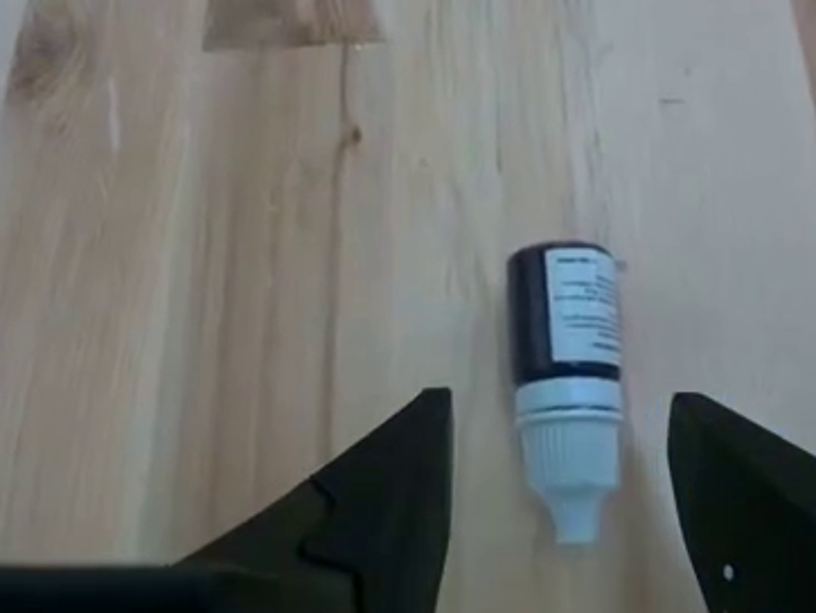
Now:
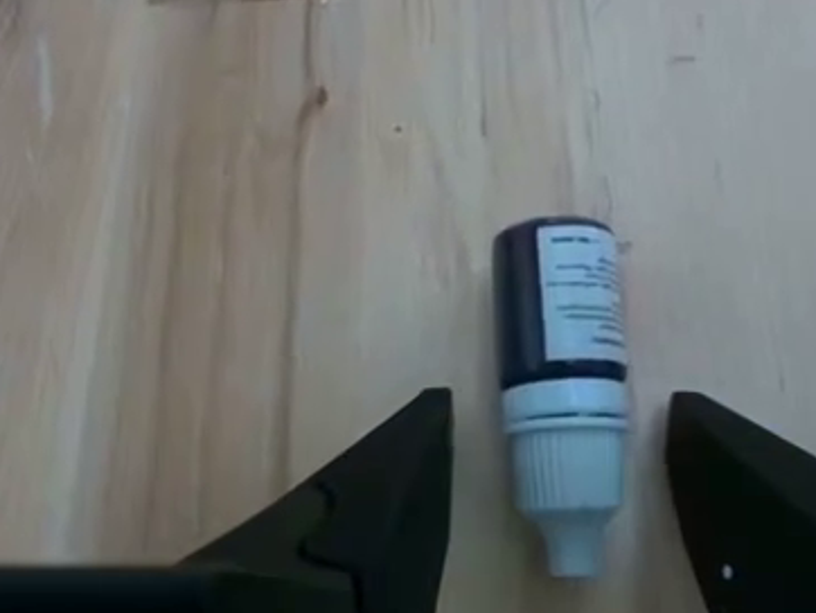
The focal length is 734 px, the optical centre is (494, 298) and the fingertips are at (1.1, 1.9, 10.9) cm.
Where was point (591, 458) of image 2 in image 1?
[591, 444]
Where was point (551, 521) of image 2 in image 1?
[557, 496]
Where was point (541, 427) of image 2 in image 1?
[548, 418]
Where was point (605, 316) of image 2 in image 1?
[602, 325]
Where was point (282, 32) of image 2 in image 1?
[322, 76]
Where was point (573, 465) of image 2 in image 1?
[575, 450]
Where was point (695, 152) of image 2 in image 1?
[682, 182]
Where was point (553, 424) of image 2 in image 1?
[558, 416]
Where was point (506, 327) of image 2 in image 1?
[518, 334]
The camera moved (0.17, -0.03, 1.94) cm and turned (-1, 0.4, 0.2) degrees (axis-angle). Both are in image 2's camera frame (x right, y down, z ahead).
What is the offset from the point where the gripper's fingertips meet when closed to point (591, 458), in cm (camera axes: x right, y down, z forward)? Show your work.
Match in image 1: (591, 444)
Lens distortion: small
Without the rotation = (591, 444) rotated by (1, -0.4, -0.2) degrees = (586, 430)
Parallax in y = 430 - 458 = -28 px
Pixels from centre = 430 - 298 = 132 px
Depth = (focal length * move down - pixels from centre * move ahead) / parallax = (734 * (-0.03) - 132 * 1.94) / (-28) = (-22.02 - 256.08) / (-28) = -278.1 / (-28) = 9.9 cm
Right of the camera = (x - centre x) * depth / focal length = (591 - 494) * 9.9 / 734 = 1.3 cm
Down from the camera = (y - centre y) * depth / focal length = (458 - 298) * 9.9 / 734 = 2.2 cm
From the fingertips = (right, down, depth) - fingertips = (1.3, 2.2, 9.9) - (1.1, 1.9, 10.9) = (0.2, 0.3, -1.0) cm
Would the fingertips close on that exact spot? yes
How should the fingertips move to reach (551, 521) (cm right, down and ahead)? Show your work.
Match in image 1: (557, 496)
Lens distortion: small
Without the rotation = (557, 496) rotated by (1, -0.4, -0.2) degrees = (552, 482)
Parallax in y = 482 - 521 = -39 px
Pixels from centre = 482 - 298 = 184 px
Depth = (focal length * move down - pixels from centre * move ahead) / parallax = (734 * (-0.03) - 184 * 1.94) / (-39) = (-22.02 - 356.96) / (-39) = -378.98 / (-39) = 9.7 cm
Right of the camera = (x - centre x) * depth / focal length = (551 - 494) * 9.7 / 734 = 0.8 cm
Down from the camera = (y - centre y) * depth / focal length = (521 - 298) * 9.7 / 734 = 2.9 cm
From the fingertips = (right, down, depth) - fingertips = (0.8, 2.9, 9.7) - (1.1, 1.9, 10.9) = (-0.3, 1.0, -1.2) cm
Would the fingertips close on that exact spot? yes
